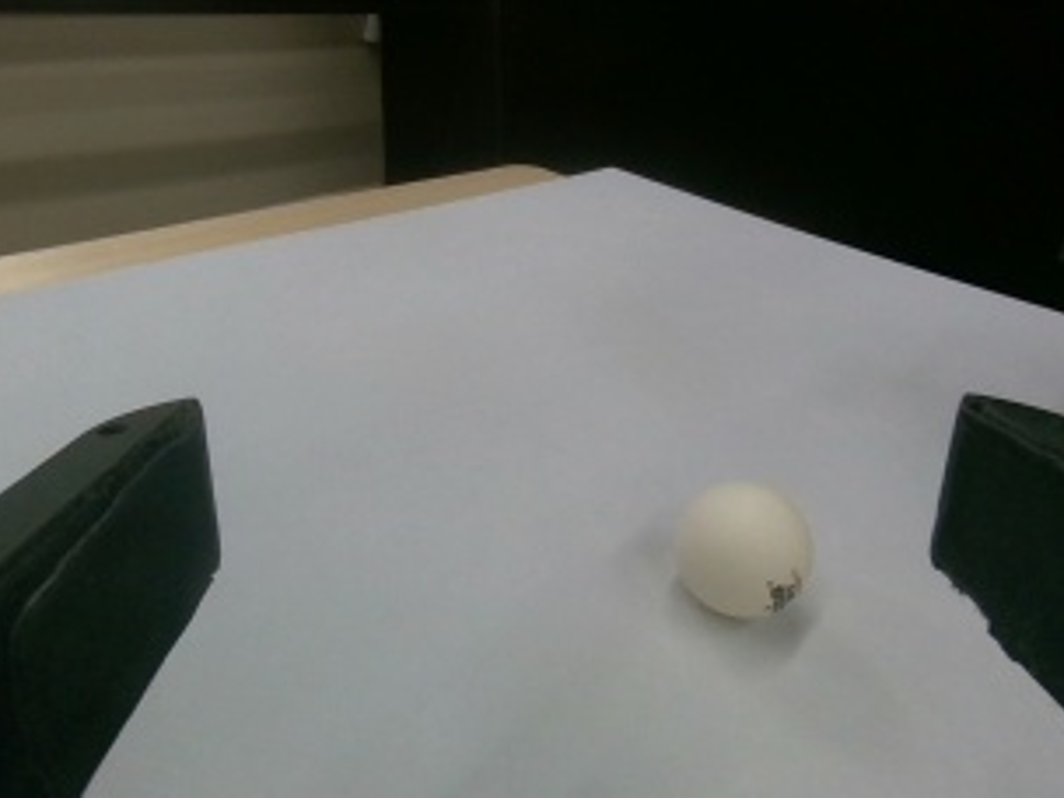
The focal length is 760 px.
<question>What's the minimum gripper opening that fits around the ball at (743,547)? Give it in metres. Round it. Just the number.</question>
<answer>0.04</answer>
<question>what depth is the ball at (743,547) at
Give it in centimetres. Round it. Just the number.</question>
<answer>21</answer>
